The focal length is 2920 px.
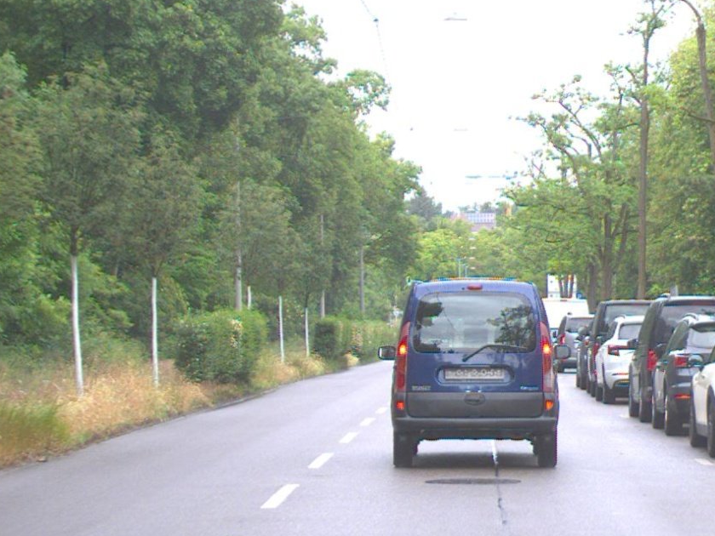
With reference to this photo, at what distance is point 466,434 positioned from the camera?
27.7 metres

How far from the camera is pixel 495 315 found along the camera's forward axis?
89.7 ft

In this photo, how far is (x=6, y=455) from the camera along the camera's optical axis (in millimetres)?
29897

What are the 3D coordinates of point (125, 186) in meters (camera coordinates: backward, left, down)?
(-41.24, 3.25, -1.13)

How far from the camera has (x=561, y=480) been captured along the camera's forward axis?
25783mm

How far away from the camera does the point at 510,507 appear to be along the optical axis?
72.9 ft

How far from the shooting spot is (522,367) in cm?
2713

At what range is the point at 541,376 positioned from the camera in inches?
1075

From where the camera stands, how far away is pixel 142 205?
41.2 meters

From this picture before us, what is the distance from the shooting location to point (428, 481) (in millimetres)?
25574

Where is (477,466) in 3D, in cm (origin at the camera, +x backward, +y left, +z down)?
(-2806, -116, 190)
